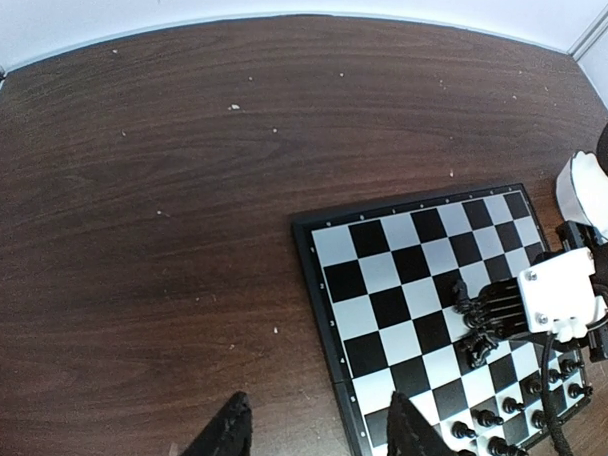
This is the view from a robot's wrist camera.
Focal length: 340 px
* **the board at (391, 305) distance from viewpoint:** 274 mm
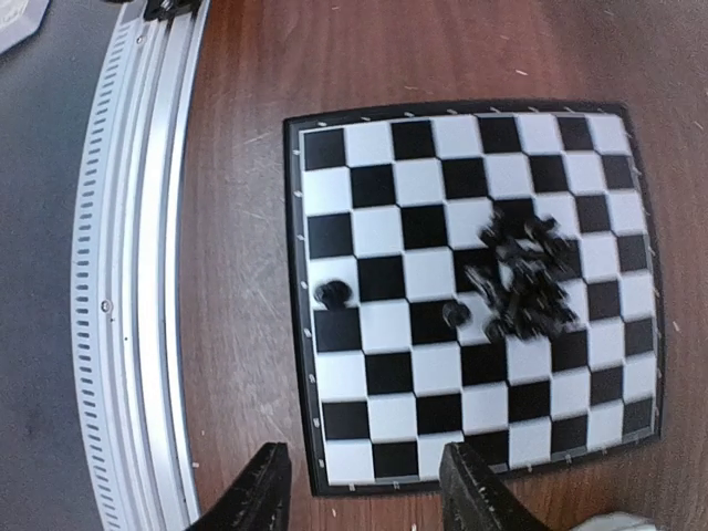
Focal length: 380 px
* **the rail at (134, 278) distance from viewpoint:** 280 mm
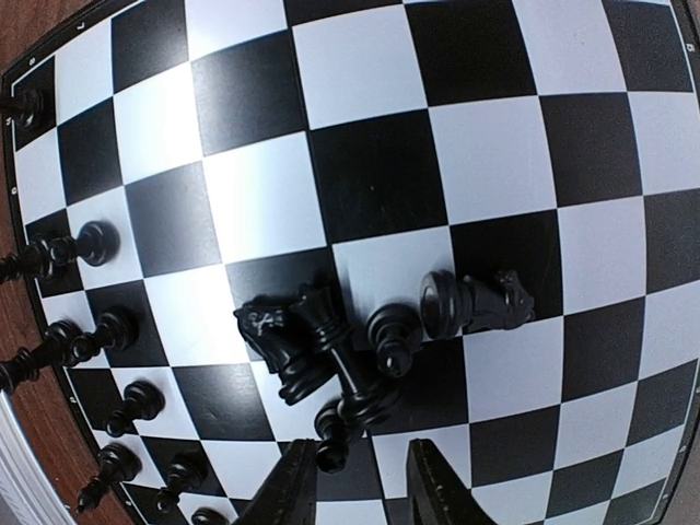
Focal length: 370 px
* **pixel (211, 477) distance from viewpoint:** 123 mm
